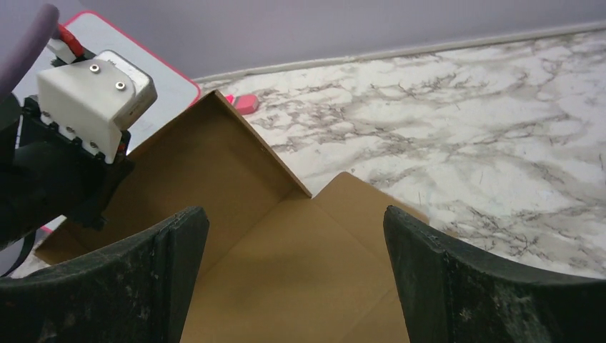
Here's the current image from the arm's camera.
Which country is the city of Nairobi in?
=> Kenya
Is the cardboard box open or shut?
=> Open
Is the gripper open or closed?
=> The gripper is open.
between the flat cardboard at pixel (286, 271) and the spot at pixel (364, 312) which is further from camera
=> flat cardboard at pixel (286, 271)
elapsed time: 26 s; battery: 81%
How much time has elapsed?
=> The elapsed time is 26 s.
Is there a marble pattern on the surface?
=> Yes, it has grey veins.
